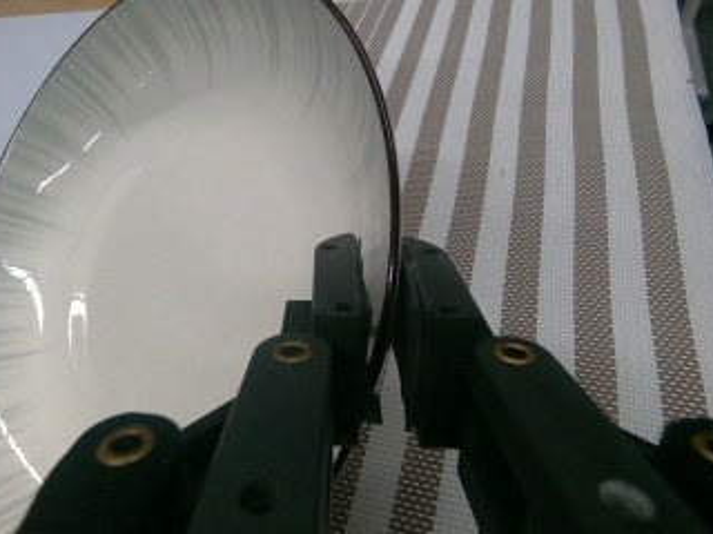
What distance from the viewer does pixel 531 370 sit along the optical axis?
0.07 m

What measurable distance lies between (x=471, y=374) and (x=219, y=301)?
10.5 cm

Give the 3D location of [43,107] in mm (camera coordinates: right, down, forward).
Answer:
(-113, -57, 169)

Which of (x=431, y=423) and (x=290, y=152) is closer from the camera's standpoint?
(x=431, y=423)

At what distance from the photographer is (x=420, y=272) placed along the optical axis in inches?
3.55

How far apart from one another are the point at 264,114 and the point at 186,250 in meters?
0.06

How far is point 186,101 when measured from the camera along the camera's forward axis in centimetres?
16.3

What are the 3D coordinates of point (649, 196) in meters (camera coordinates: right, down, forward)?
(0.110, -0.026, 0.186)

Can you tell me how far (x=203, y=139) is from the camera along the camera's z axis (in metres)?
0.16

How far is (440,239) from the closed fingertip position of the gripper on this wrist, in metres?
0.08

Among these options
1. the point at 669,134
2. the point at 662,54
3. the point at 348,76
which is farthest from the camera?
the point at 662,54

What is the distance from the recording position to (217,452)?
53mm

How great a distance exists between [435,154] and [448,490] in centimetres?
14.0

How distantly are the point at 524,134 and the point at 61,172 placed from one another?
19.1cm

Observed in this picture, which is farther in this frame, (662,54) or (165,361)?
(662,54)

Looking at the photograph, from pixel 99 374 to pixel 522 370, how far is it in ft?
0.49

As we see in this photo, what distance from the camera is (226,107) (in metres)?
0.16

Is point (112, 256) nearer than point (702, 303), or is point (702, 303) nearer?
point (702, 303)

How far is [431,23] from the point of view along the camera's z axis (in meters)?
0.29

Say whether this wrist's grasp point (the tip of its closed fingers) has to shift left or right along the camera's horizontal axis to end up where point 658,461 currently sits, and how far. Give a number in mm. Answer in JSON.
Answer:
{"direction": "right", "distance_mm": 31}

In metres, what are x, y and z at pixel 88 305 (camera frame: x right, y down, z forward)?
(-0.100, 0.014, 0.176)

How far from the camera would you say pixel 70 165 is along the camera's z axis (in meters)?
0.18

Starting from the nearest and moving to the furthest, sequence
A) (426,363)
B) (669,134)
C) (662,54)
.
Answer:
(426,363)
(669,134)
(662,54)

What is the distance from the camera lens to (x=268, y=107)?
14.3cm

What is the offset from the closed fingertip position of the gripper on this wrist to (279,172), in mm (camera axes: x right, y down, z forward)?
(-28, -35, 32)

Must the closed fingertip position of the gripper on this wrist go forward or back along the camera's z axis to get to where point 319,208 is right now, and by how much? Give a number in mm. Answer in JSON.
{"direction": "forward", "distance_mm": 20}

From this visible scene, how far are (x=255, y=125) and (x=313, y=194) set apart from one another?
1.35 inches
